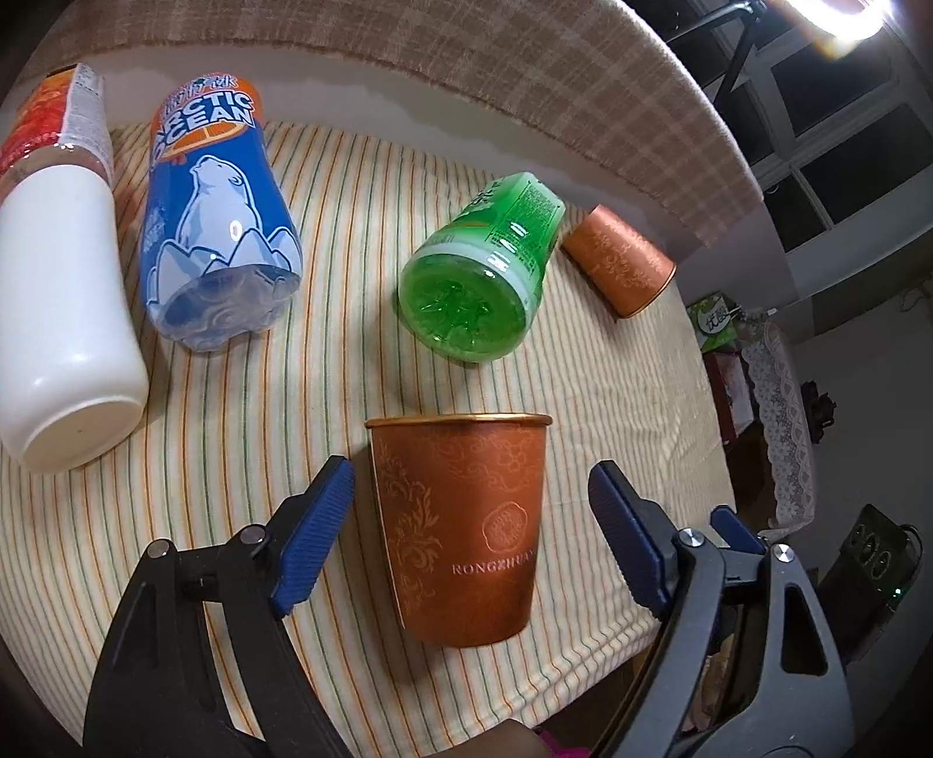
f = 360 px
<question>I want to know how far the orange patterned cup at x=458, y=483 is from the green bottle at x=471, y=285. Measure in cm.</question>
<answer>Around 8.4 cm.</answer>
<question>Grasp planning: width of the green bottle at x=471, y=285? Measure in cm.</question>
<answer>5.7 cm or so.</answer>
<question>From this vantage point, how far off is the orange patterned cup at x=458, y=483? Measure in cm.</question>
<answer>Approximately 10.5 cm.</answer>
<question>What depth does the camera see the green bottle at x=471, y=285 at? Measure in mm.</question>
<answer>Somewhere near 150 mm.</answer>
